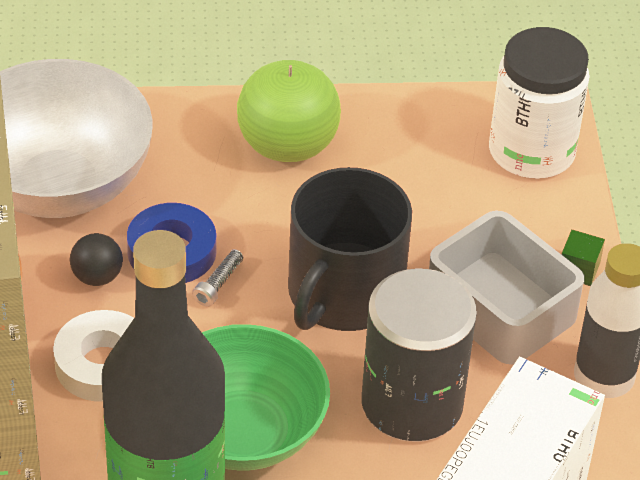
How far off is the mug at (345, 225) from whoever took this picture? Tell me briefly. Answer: The mug at (345, 225) has a depth from the camera of 161 cm.
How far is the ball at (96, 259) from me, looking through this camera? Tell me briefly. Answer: From the lens, the ball at (96, 259) is about 156 cm away.
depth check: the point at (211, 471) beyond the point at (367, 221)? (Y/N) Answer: N
